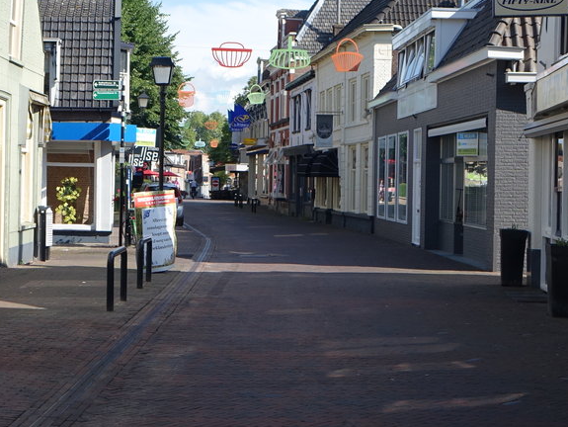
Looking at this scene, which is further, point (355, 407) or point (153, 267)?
point (153, 267)

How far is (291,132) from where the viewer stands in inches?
2250

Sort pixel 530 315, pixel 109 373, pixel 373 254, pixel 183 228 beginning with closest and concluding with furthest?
pixel 109 373
pixel 530 315
pixel 373 254
pixel 183 228

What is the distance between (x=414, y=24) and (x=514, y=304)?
15243 millimetres

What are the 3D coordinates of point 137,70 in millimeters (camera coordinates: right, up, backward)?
(-6893, 6740, -50055)

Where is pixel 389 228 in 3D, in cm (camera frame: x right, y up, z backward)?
(326, -46, -3392)

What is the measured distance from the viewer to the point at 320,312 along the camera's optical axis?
14784mm

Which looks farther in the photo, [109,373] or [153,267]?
[153,267]

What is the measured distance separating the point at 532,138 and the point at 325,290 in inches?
178

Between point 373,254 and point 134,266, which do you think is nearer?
point 134,266

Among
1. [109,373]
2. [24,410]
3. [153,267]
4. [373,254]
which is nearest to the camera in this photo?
[24,410]

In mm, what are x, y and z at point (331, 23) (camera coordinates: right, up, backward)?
(2415, 9751, -55074)

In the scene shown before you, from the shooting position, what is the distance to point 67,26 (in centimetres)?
2888

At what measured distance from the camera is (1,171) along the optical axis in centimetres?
1992

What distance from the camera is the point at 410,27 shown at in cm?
3056

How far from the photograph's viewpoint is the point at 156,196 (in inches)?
792

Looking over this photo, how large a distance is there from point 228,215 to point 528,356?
142 ft

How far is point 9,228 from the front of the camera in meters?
20.7

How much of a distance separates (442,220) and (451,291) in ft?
33.3

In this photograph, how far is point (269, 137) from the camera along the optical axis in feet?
219

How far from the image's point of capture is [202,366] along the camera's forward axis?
10476mm

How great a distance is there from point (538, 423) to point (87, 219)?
2109 cm

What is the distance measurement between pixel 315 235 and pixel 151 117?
1923cm
